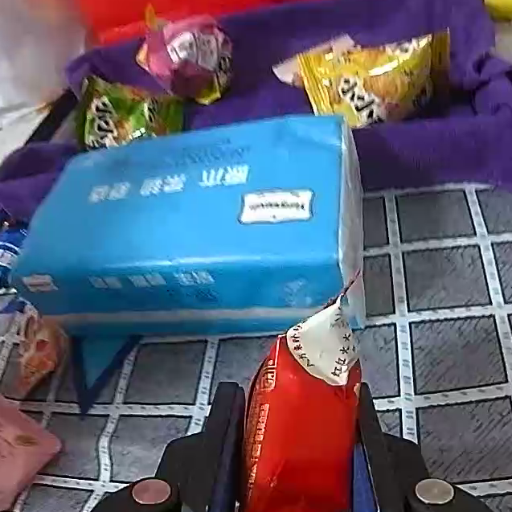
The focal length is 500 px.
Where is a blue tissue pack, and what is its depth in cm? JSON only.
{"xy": [195, 223], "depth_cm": 18.7}
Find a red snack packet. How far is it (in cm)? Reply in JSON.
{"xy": [300, 456], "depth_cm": 8.9}
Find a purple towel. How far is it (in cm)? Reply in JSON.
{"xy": [444, 143], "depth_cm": 22.6}
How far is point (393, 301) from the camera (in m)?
0.212
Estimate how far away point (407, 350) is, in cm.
19.7
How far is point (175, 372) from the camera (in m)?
0.215
